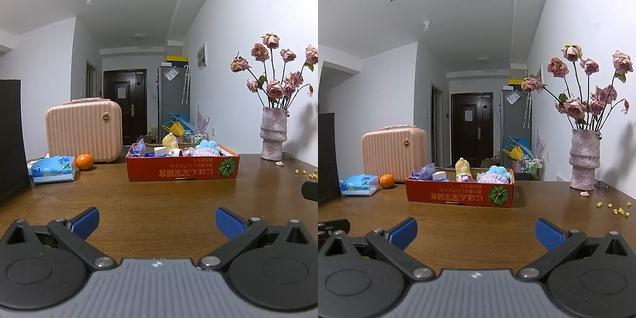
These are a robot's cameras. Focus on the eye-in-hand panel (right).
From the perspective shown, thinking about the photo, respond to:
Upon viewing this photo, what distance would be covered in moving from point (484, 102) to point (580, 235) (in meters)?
5.154

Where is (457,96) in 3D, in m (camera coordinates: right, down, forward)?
(-0.547, -1.807, 5.025)

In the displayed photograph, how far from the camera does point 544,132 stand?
2.208 meters

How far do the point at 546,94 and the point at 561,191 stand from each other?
5.833 feet

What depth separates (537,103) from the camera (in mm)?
2570

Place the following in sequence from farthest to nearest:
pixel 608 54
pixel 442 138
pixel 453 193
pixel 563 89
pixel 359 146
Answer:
1. pixel 442 138
2. pixel 359 146
3. pixel 563 89
4. pixel 608 54
5. pixel 453 193

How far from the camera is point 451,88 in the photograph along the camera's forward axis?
496.6 cm

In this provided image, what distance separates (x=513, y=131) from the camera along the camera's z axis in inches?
127.75

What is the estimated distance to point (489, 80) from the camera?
4782mm

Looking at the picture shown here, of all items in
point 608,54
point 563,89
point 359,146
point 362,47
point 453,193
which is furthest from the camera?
point 359,146

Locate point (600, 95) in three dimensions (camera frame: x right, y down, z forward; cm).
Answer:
(42.0, -23.0, 49.6)

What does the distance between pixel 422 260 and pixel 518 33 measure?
3110mm

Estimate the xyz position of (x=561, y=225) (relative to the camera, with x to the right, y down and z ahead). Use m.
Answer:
(0.203, 0.154, 0.380)

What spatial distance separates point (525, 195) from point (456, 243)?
13.69 inches

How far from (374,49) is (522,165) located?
11.247ft

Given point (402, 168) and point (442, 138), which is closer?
point (402, 168)

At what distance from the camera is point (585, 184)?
0.636 metres

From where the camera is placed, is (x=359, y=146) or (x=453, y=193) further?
(x=359, y=146)

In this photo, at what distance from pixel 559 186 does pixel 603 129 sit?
438 mm

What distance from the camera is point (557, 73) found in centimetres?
54.5

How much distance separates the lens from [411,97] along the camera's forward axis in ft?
9.488

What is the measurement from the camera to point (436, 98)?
167.75 inches

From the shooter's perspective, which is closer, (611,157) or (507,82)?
(611,157)
